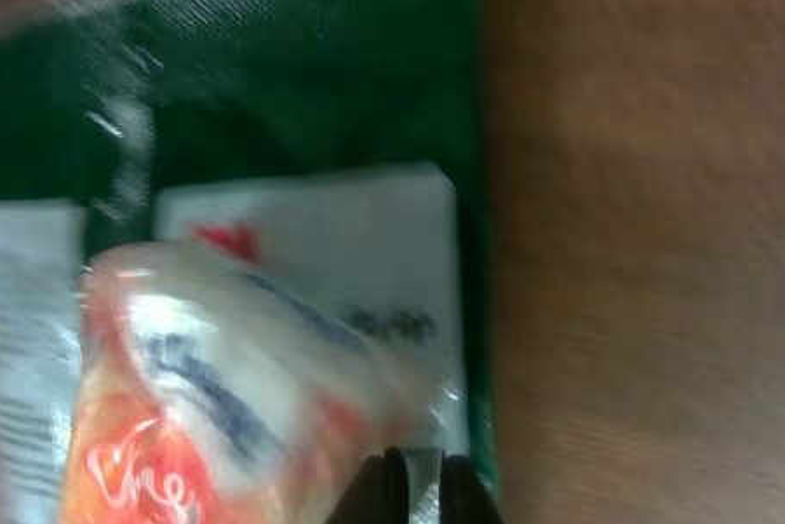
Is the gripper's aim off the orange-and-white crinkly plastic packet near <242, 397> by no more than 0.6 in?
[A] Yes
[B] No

[B] No

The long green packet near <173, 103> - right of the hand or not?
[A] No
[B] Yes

[A] No

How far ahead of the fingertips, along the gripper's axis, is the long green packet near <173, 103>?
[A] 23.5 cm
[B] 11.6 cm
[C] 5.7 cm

[C] 5.7 cm

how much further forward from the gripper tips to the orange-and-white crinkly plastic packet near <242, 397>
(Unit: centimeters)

1.3 cm

